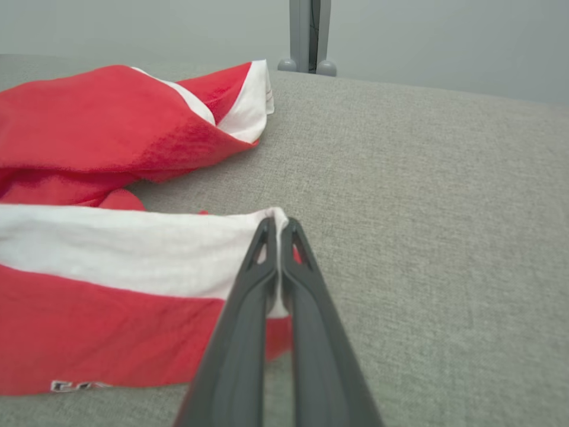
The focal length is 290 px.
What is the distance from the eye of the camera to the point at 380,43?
50.2cm

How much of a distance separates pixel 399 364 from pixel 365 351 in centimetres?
1.4

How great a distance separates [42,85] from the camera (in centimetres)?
16.1

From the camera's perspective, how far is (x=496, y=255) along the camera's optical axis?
0.481 feet

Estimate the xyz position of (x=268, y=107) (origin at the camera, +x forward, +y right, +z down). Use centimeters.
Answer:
(22.8, -1.3, -8.4)

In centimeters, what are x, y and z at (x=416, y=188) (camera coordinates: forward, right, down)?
(17.7, 8.0, -1.6)

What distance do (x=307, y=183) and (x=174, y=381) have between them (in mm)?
123

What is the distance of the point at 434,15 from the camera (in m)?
0.450

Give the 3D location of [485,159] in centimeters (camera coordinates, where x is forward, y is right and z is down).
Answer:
(19.5, 13.6, -3.7)

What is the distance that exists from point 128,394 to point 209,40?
619 mm

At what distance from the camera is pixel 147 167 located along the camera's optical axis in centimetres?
15.0

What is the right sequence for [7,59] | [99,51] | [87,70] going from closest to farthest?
1. [87,70]
2. [7,59]
3. [99,51]

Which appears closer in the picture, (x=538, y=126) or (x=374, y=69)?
(x=538, y=126)

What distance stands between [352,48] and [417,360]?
1.795 ft

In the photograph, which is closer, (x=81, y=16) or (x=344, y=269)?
(x=344, y=269)

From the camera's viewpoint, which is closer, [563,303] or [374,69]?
[563,303]

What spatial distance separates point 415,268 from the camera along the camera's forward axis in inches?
5.63

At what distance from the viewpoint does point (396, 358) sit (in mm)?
119

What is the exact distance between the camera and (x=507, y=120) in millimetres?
233

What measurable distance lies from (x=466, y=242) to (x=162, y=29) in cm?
66.4

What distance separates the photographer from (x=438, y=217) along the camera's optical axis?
0.534 feet

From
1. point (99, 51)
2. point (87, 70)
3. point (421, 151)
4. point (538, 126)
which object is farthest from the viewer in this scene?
point (99, 51)

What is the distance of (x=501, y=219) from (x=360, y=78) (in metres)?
0.477
